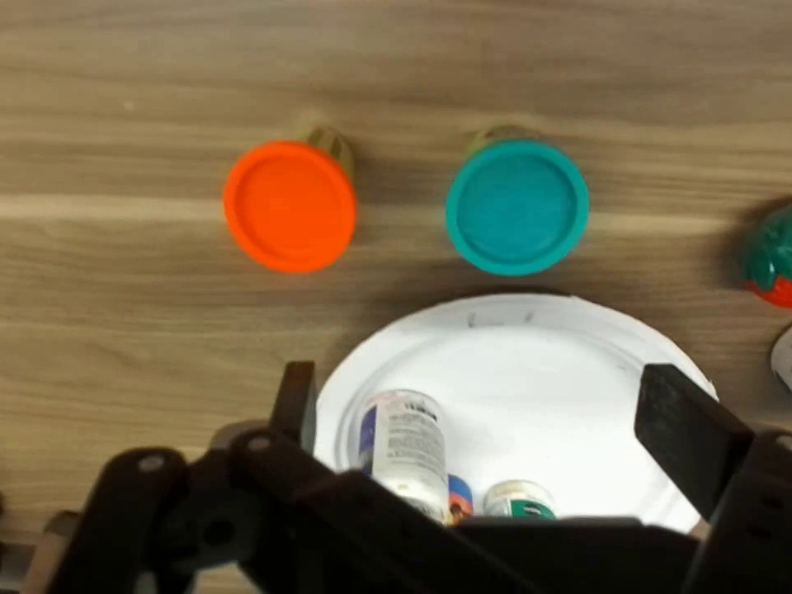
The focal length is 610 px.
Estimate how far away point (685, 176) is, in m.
0.258
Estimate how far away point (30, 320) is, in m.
0.341
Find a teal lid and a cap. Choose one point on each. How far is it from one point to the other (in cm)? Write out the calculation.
Teal lid: pixel (517, 200), depth: about 22.1 cm
Cap: pixel (286, 190), depth: about 22.7 cm
Offset in the image plane: about 8.5 cm
Depth offset = 22.7 - 22.1 = 0.6 cm
Straight-line distance = sqrt(offset in the image plane^2 + depth offset^2) = sqrt(8.5^2 + 0.6^2) = 8.5 cm
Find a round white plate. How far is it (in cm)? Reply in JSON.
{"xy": [529, 361], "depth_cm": 31.4}
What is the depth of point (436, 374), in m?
0.323
